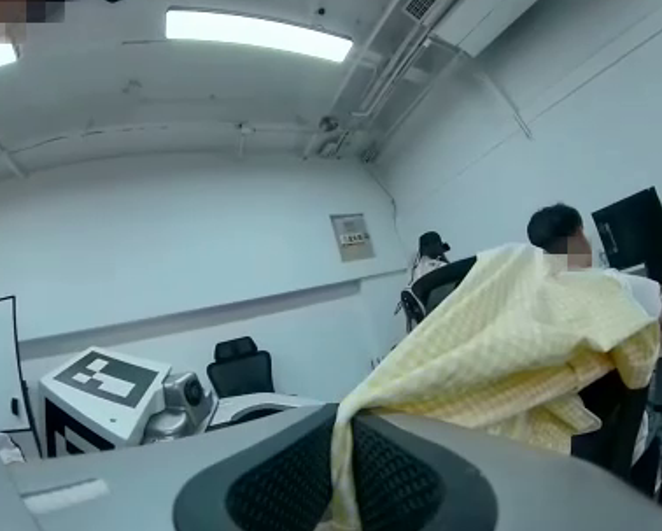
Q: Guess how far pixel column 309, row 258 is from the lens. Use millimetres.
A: ~2715 mm
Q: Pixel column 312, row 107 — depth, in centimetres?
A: ~264.9 cm
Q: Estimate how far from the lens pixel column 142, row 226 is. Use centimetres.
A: ~215.1 cm
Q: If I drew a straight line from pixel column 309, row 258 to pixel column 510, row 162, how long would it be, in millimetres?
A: ~2080 mm
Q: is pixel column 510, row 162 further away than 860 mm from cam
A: yes
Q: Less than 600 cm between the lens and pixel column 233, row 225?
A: yes
